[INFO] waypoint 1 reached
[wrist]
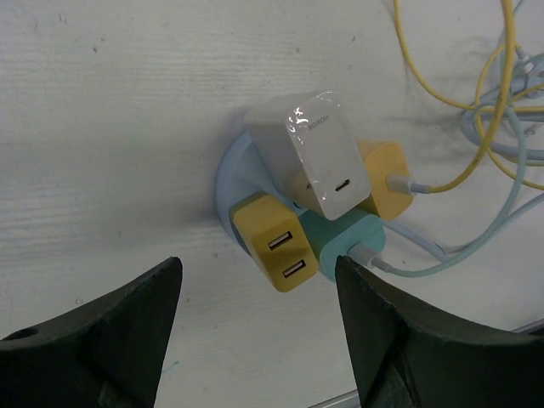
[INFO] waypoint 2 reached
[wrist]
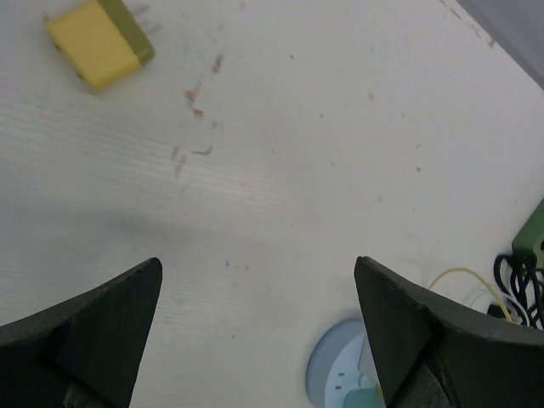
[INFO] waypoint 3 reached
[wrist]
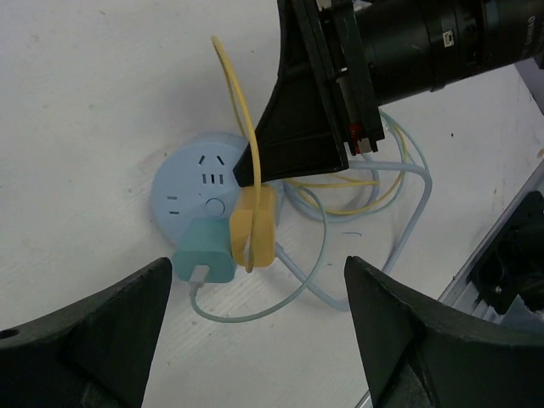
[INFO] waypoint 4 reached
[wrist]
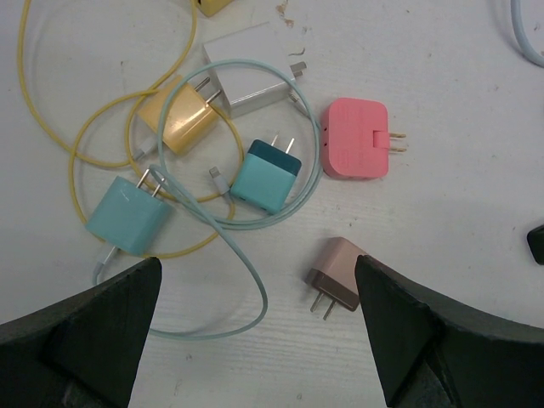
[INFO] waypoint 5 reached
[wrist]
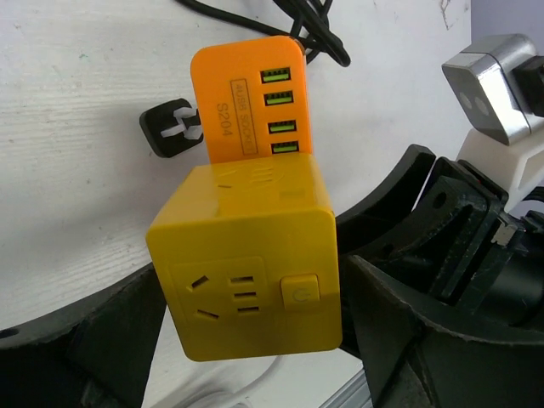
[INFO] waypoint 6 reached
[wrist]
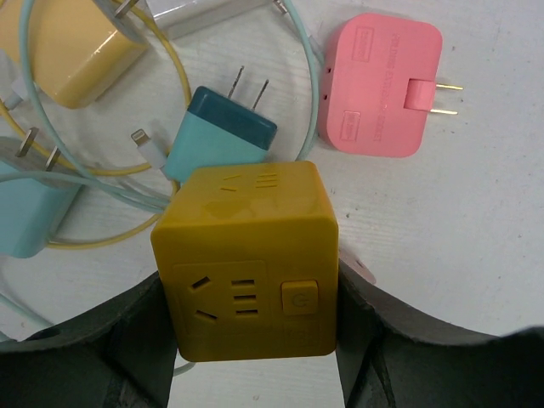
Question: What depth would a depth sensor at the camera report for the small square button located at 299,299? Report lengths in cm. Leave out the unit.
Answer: 10.6

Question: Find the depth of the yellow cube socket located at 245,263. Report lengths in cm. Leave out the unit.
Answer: 10.2

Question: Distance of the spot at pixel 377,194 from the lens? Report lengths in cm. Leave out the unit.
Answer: 19.4

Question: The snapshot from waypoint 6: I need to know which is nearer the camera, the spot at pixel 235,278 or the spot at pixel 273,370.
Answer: spot at pixel 235,278

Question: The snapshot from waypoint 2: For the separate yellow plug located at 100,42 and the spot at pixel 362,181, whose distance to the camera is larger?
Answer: spot at pixel 362,181

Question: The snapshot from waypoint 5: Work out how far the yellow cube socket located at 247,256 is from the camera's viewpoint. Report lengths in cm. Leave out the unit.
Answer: 10.1

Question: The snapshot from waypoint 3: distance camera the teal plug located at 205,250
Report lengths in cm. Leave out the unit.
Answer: 21.5

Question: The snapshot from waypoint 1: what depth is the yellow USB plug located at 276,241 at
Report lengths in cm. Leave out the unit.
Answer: 16.0

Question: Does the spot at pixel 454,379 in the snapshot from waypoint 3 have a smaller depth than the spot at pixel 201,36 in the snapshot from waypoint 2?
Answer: yes

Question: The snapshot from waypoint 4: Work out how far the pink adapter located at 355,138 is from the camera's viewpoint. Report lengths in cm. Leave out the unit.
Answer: 26.7

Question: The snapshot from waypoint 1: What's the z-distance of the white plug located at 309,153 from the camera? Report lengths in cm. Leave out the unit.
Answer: 14.1

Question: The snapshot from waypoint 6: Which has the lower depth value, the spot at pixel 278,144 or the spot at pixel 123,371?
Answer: spot at pixel 123,371

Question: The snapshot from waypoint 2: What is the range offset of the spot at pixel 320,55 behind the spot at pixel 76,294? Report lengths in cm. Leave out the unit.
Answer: 8.1

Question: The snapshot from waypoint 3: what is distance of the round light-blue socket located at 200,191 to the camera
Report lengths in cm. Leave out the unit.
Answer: 24.1

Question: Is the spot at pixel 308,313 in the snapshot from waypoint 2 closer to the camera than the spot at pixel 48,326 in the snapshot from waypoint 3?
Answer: no

